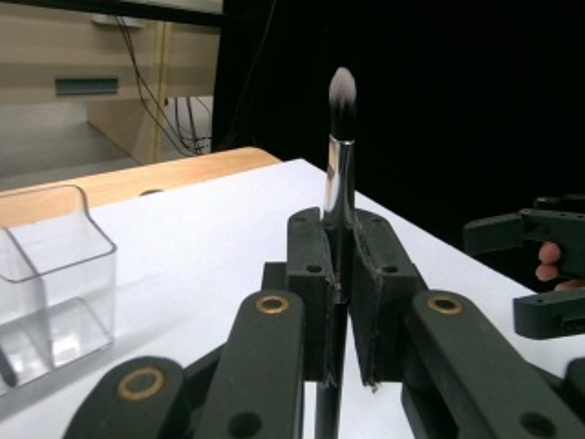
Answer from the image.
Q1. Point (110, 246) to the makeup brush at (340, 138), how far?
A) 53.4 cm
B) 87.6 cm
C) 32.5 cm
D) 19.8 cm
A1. D

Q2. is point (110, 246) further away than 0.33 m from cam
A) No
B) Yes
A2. A

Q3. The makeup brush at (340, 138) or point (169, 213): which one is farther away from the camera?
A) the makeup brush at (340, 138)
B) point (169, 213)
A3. B

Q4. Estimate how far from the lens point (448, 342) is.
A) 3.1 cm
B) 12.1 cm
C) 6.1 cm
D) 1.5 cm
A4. C

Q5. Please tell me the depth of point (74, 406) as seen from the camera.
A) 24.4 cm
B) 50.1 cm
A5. A

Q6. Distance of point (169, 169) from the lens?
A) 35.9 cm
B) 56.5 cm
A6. B

